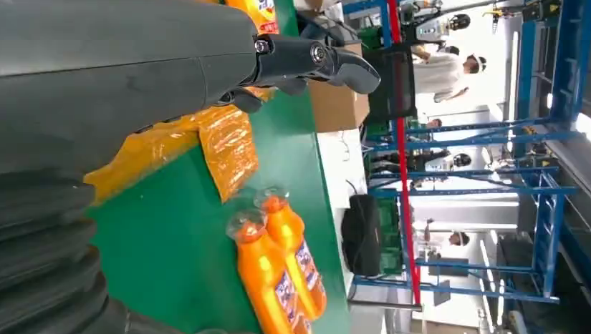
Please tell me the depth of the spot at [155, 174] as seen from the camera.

approximately 13.7 inches

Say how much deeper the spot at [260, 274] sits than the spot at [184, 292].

approximately 3.0 inches

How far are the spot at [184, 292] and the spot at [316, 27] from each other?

approximately 26.3 inches

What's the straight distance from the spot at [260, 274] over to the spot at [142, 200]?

approximately 8.2 inches

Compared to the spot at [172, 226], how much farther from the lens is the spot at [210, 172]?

approximately 2.5 inches

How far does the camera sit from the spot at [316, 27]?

approximately 30.5 inches

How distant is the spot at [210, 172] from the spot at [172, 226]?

approximately 3.7 inches

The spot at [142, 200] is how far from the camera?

approximately 12.9 inches

